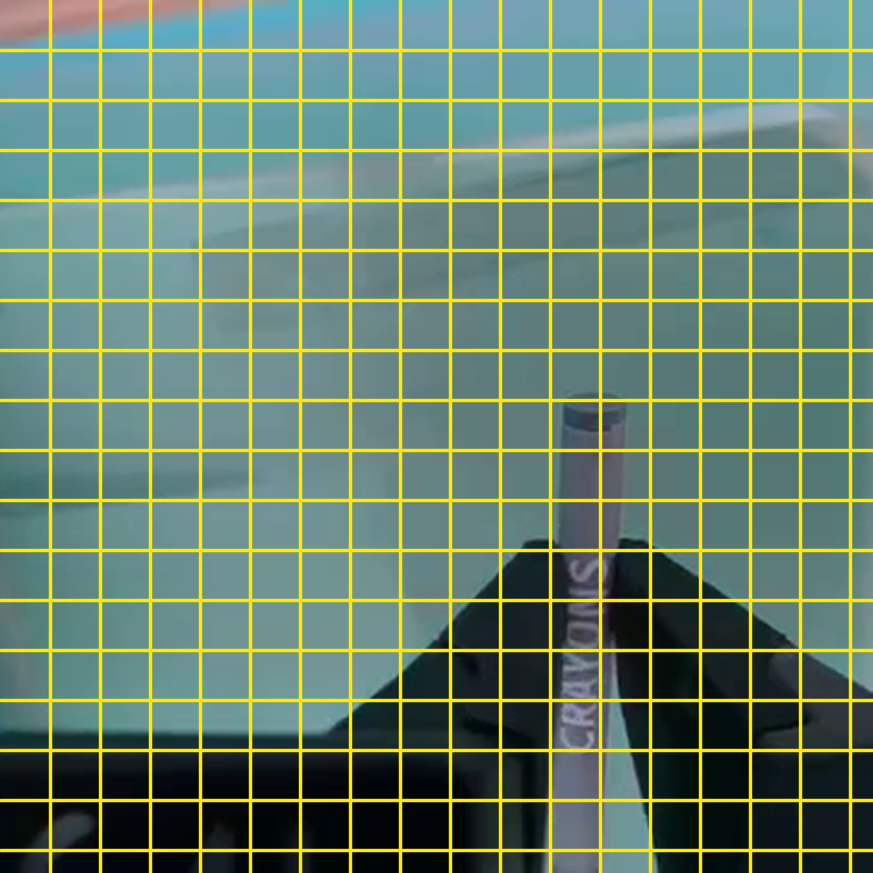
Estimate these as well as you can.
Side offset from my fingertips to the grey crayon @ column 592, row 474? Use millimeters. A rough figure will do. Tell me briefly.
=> 2mm left.
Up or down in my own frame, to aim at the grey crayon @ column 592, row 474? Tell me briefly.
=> Up.
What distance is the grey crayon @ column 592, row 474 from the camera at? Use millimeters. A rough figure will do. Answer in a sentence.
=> The camera is 98mm from the grey crayon @ column 592, row 474.
